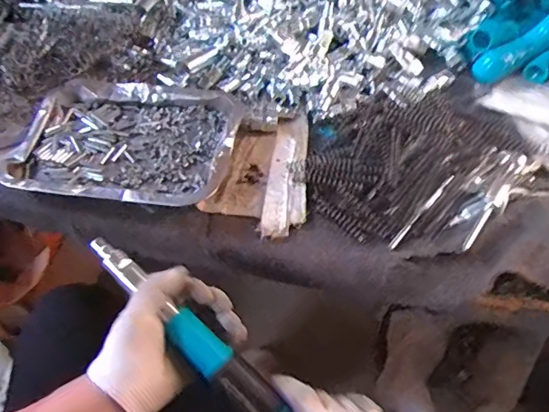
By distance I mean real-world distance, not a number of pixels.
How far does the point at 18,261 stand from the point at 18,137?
479mm

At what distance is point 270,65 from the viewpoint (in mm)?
633

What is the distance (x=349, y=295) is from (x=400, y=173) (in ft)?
0.475

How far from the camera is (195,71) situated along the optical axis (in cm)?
61.7

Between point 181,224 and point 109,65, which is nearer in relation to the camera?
point 181,224

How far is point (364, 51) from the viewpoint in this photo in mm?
659

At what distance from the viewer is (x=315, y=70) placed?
2.016 ft

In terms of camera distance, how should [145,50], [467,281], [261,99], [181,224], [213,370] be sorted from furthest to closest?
[145,50] → [261,99] → [181,224] → [467,281] → [213,370]

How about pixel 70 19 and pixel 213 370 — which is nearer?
pixel 213 370

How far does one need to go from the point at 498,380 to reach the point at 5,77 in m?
0.923

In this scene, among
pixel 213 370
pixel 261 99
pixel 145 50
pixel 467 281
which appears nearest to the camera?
pixel 213 370

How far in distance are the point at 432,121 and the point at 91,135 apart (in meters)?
0.408

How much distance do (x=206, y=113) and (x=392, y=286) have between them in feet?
0.991

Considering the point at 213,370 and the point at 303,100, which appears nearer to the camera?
the point at 213,370

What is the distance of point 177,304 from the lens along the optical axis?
43.3 centimetres

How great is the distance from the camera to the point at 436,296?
458 millimetres

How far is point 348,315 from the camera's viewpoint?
1.078 m

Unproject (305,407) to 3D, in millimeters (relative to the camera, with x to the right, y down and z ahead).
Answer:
(24, 160, 379)

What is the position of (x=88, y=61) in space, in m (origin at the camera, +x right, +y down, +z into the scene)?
(-0.257, -0.199, 0.645)

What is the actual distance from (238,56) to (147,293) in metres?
0.364

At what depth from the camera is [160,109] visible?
0.601 meters

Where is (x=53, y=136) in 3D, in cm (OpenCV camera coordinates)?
(-27.3, -8.6, 57.4)

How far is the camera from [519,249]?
0.450 meters
